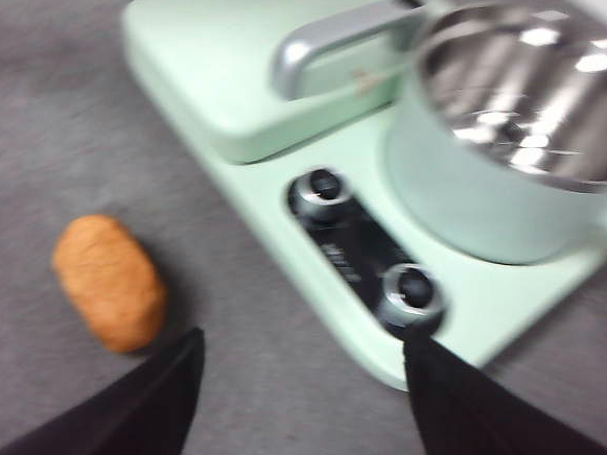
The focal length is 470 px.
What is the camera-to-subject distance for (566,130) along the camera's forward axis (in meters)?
0.316

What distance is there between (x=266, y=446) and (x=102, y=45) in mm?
393

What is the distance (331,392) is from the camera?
30.5 cm

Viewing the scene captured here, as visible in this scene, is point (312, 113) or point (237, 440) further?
point (312, 113)

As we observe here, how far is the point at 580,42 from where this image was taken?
299 mm

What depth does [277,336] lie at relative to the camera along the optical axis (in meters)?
0.321

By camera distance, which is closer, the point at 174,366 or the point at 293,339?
the point at 174,366

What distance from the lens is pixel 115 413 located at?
0.080 metres

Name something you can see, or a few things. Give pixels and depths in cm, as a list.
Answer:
- potato [110,281]: 28.4 cm

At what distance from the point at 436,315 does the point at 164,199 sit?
0.222 m

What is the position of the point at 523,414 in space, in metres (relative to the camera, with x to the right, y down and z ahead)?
(0.037, 0.032, 0.079)

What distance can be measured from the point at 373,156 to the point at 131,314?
0.648ft

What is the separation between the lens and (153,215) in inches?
14.25

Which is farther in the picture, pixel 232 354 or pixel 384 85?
pixel 384 85

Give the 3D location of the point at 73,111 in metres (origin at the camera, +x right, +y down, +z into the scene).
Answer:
(-0.198, -0.100, 0.407)

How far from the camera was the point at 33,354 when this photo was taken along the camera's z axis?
0.297 metres

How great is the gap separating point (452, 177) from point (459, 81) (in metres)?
0.083

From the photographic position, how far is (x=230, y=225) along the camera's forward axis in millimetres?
365
